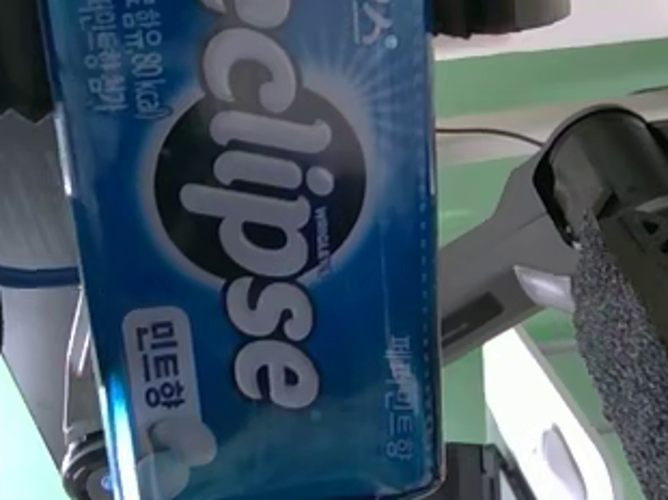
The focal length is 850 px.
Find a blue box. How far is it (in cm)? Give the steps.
Pixel: (238, 423)
Endpoints: (67, 180), (432, 171)
Size in pixels = sqrt((432 - 67)**2 + (180 - 171)**2) = 365 px
Actual size ~ 3.7 cm
Distance = focal length * actual size / size in pixels = 850 * 3.7 / 365 = 8.6 cm
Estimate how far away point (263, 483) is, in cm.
9.6
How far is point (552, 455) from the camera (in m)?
0.964
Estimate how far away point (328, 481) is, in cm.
9.7
